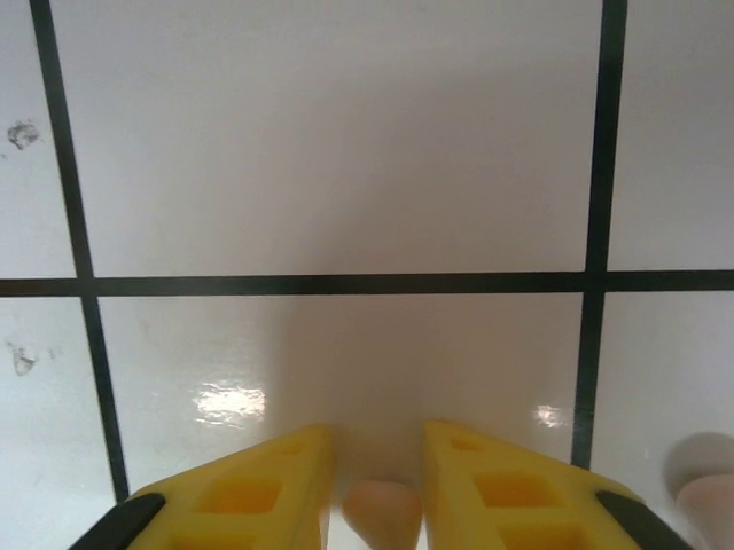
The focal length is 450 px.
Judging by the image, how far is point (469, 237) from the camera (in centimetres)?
8.3

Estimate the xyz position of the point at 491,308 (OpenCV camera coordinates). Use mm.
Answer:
(23, 5, 85)

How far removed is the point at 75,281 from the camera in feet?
0.30

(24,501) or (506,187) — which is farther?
(24,501)

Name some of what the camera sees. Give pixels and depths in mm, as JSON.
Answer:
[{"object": "tiny pale pink earbud", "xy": [381, 513], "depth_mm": 92}]

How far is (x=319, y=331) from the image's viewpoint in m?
0.09

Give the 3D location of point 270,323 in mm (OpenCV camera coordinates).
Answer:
(-19, 9, 90)

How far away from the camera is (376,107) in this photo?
80 mm

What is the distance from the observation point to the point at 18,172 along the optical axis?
0.09m

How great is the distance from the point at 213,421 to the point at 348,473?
0.03 m

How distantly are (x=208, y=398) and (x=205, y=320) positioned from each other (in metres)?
0.02

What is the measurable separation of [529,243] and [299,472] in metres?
0.06

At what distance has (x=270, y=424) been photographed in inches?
3.74

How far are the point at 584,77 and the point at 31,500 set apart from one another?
14.7cm

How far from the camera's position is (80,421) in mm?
99

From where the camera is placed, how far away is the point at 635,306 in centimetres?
8.2

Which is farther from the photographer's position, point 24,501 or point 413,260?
point 24,501
